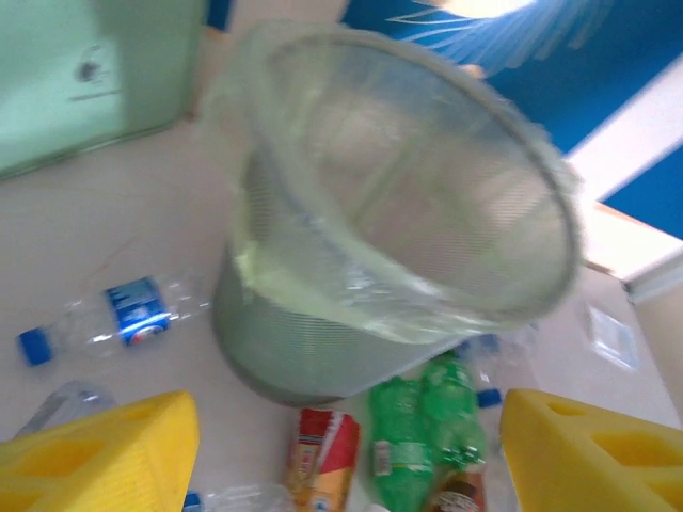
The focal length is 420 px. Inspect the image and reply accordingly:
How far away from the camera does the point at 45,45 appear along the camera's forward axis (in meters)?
0.363

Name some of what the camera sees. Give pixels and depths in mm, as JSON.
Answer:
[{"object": "green bottles", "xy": [431, 426], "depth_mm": 439}, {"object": "red-labelled bottle", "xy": [321, 460], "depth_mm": 369}]

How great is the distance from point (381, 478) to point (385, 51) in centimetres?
39.1

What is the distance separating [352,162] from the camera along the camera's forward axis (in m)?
0.449

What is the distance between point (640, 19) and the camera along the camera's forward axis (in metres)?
0.497

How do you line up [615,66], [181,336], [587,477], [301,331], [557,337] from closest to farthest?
[587,477] < [301,331] < [181,336] < [615,66] < [557,337]

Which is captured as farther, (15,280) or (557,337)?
(557,337)

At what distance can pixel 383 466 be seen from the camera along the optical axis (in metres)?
0.403

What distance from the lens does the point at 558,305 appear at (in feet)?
0.853

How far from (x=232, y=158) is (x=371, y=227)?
0.302 m

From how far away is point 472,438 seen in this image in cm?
42.8

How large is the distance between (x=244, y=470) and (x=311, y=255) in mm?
290

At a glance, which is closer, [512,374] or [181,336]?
[181,336]

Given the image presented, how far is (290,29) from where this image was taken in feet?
0.973

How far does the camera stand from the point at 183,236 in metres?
0.497

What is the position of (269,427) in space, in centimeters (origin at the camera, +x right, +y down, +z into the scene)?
(-7.4, 17.4, 42.3)

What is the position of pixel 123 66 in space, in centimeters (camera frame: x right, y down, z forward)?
(-23.3, -20.1, 44.2)

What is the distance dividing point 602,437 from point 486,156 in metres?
0.354
